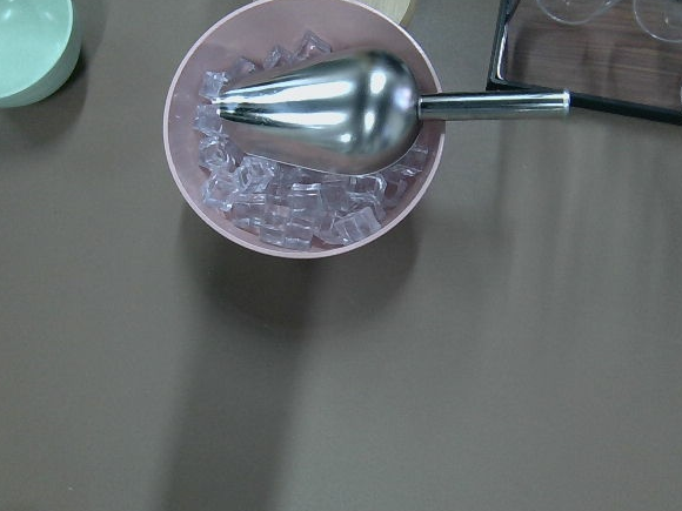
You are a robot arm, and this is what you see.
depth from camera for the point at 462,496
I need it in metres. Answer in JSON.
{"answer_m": 0.422}
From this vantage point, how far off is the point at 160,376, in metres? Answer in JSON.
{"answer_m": 0.441}
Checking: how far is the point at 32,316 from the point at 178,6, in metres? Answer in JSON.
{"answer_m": 0.307}
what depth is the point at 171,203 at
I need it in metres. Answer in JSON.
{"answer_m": 0.468}
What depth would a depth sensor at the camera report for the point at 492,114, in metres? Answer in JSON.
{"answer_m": 0.354}
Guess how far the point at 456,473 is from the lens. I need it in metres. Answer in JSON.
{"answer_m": 0.426}
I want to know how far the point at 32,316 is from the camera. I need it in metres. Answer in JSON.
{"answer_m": 0.450}
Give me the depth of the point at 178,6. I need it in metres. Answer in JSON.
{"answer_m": 0.502}
